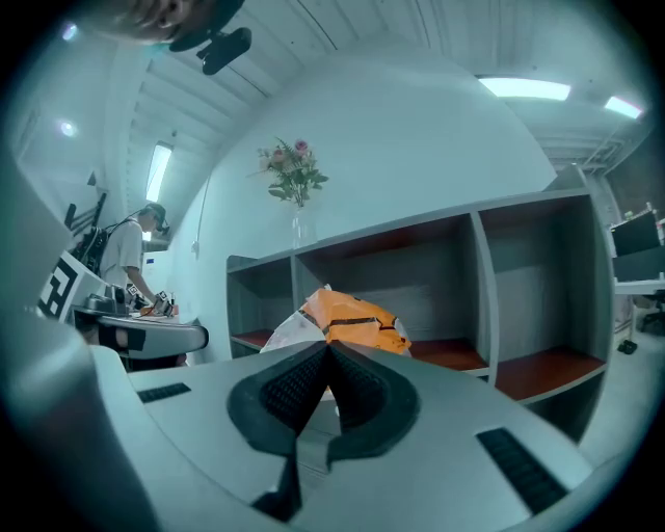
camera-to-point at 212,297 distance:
84 cm.
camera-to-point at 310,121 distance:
56 cm.
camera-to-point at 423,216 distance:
20 cm.
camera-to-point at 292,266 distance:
31 cm.
